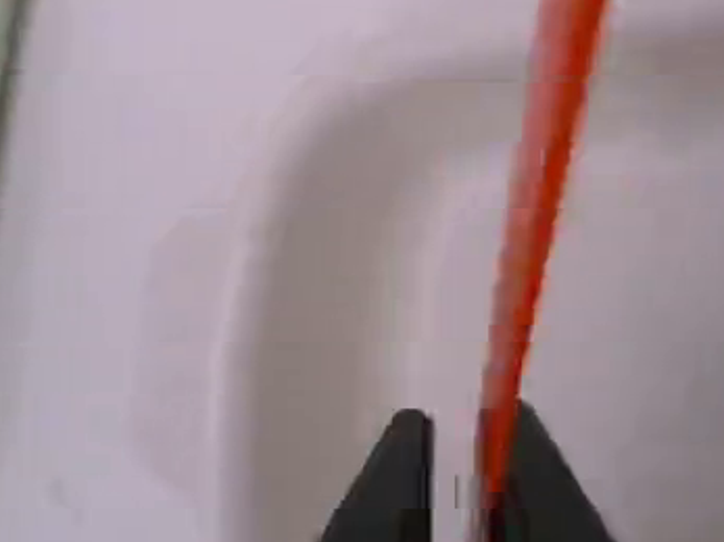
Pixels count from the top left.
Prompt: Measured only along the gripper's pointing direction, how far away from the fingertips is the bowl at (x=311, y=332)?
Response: roughly 8 centimetres

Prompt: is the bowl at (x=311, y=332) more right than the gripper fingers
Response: no

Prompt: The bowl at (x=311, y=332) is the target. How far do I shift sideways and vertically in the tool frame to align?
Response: 3 centimetres to the left, then 5 centimetres down

